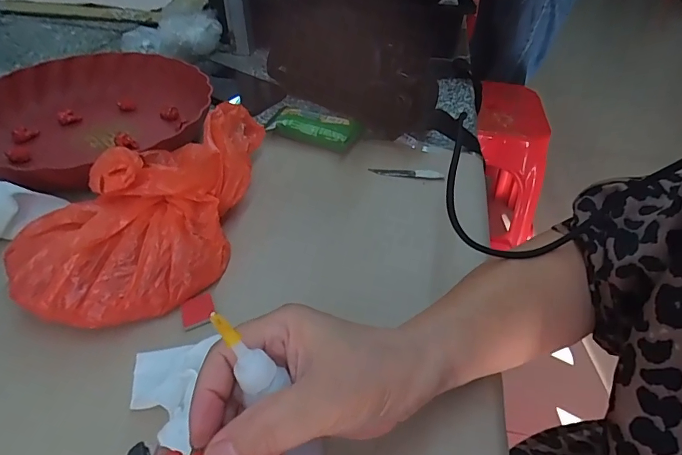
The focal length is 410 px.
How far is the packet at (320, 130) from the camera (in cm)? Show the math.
Edges: (275, 115), (358, 139)
Physical size across the line of sight: about 10.3 cm
Size in the image = sqrt((358 - 275)^2 + (139 - 115)^2) = 86 px
Depth = focal length * physical size / size in the image = 410 * 10.3 / 86 = 49.1 cm
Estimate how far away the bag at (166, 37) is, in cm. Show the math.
Edges: (121, 47), (222, 32)
Physical size across the line of sight: about 15.9 cm
Size in the image = sqrt((222 - 121)^2 + (47 - 32)^2) = 102 px
Depth = focal length * physical size / size in the image = 410 * 15.9 / 102 = 63.9 cm
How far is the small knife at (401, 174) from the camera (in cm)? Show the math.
Edges: (372, 173), (443, 175)
Physical size across the line of sight: about 7.8 cm
Size in the image = sqrt((443 - 372)^2 + (175 - 173)^2) = 71 px
Depth = focal length * physical size / size in the image = 410 * 7.8 / 71 = 45.0 cm
